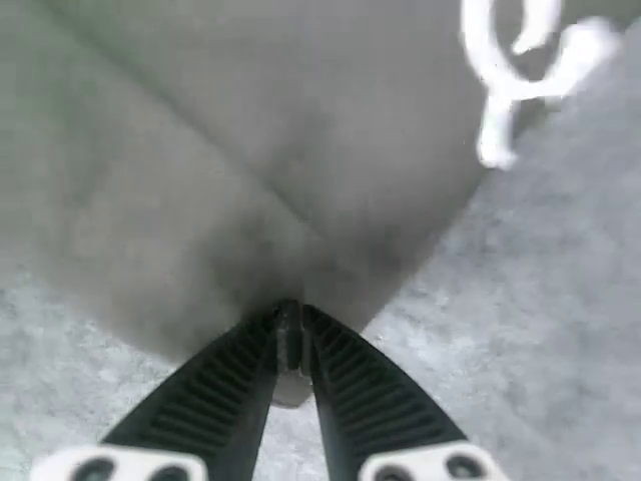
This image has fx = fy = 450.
Q: need distance the point at (471, 193) to the point at (608, 360)
Give it in inches.
A: 3.1 inches
Q: Say the depth of the point at (277, 270). Give it in inches.
A: 5.3 inches
Q: From this vantage point, how far off is the point at (523, 310)? Give it in inches.
A: 5.6 inches
Q: I'd like the distance from the camera to the point at (156, 189). Give it in inches.
A: 4.8 inches
Q: Let me know whether the point at (471, 193) is farther from the camera than 12 inches.
A: No
Q: Tell me the distance from the viewpoint to the point at (372, 65). Give it in inches.
A: 4.5 inches
Q: What's the distance between the point at (156, 189) and the point at (69, 33)? Give it in inches.
A: 1.7 inches
Q: What's the camera depth reading for the point at (69, 33)? Give it in inches.
A: 4.4 inches
